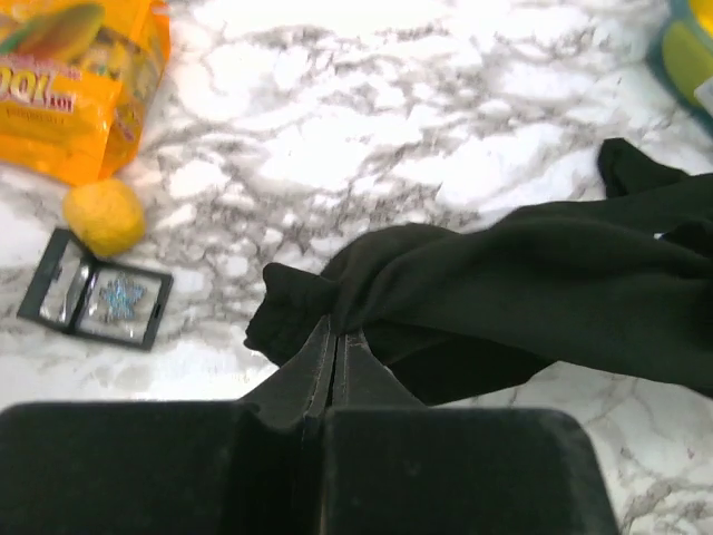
what depth is the spot at [274, 222] at
(Unit: millimetres) No need to be exact.
Answer: 420 mm
Order the spot at [367, 118] and the spot at [23, 282] by distance to the camera: which is closest?
Answer: the spot at [23, 282]
Out of the spot at [238, 336] and the spot at [182, 75], which is closer in?
Answer: the spot at [238, 336]
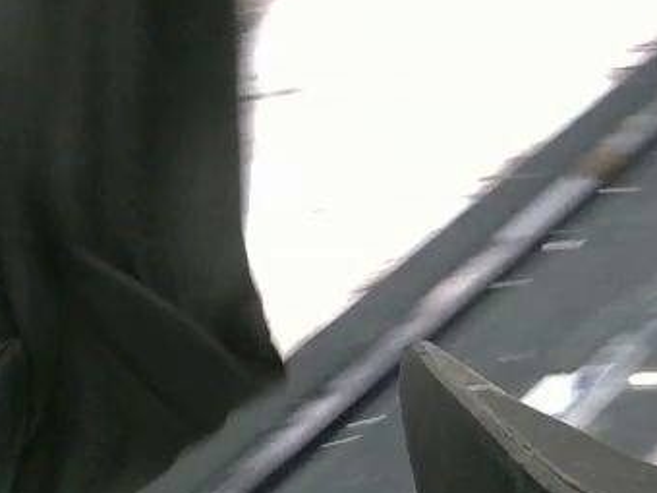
what depth is the spot at [491, 33] at
(Unit: millimetres) No need to be exact.
Answer: 198 mm
Order the spot at [623, 236] and the spot at [116, 134] by distance to the camera: which is closest?
Answer: the spot at [116, 134]
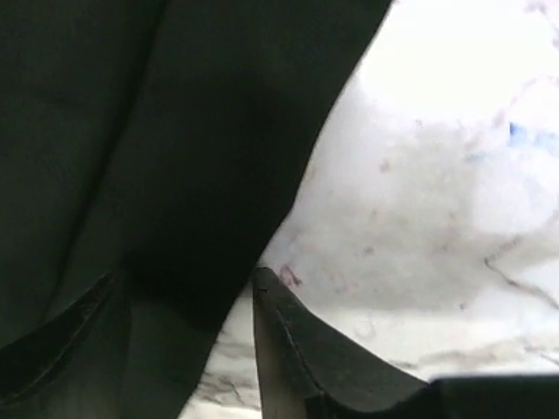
what depth is the spot at [153, 80] at
(Unit: millimetres) No need to be exact.
Answer: 118 mm
